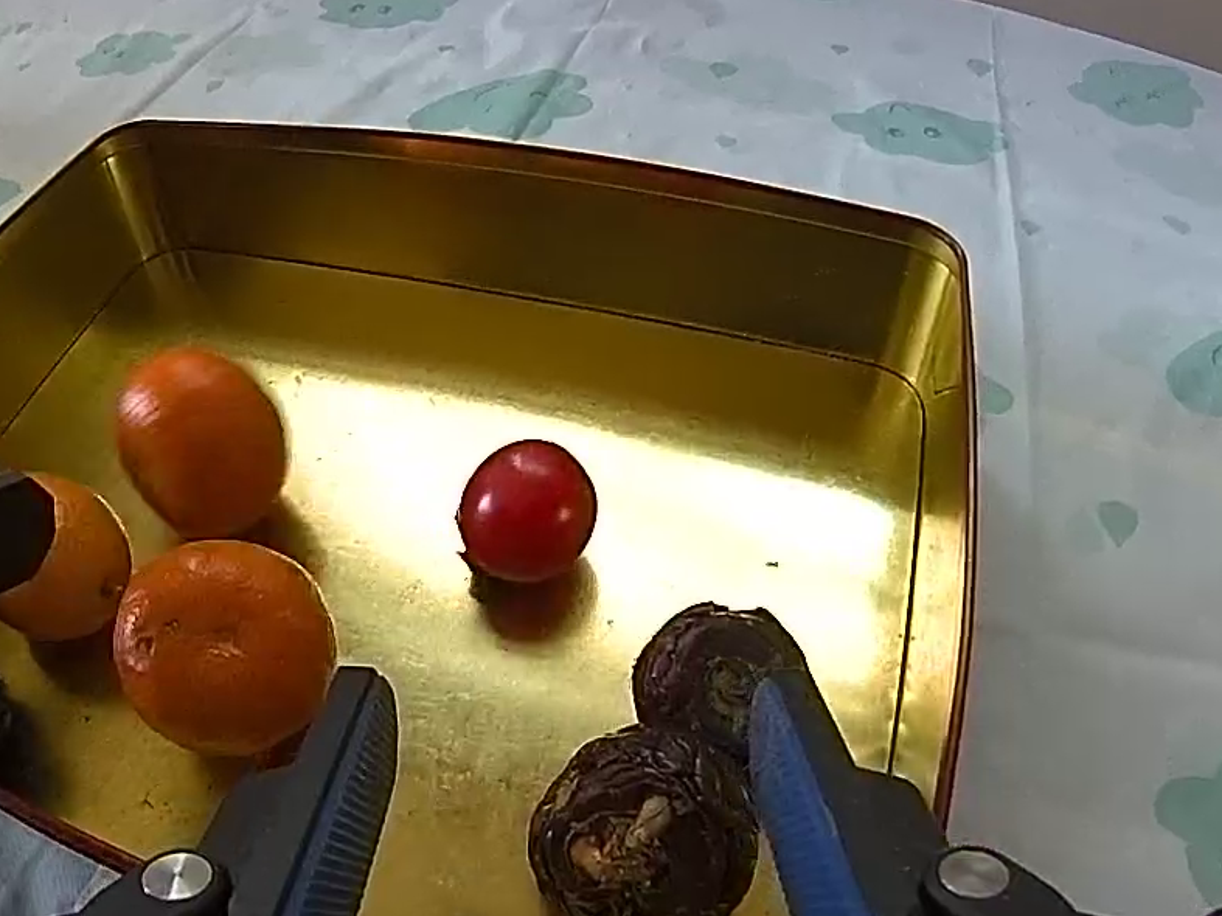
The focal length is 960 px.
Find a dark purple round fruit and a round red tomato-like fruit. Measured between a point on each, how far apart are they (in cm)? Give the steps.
Dark purple round fruit: at (640, 842), depth ≈ 13.4 cm
Round red tomato-like fruit: at (519, 519), depth ≈ 18.9 cm
Offset in the image plane ≈ 4.9 cm
Depth offset = 18.9 - 13.4 = 5.5 cm
Straight-line distance = √(offset in the image plane² + depth offset²) = √(4.9² + 5.5²) = 7.4 cm
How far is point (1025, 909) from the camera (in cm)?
6.9
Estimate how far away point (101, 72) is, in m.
0.386
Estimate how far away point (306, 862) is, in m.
0.080
